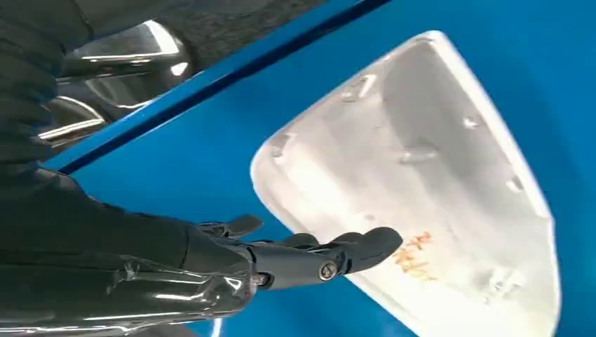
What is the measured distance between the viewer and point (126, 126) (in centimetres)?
28.2

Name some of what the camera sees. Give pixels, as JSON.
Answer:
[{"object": "cover", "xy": [436, 190]}]

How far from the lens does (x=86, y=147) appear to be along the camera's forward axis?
0.930 ft
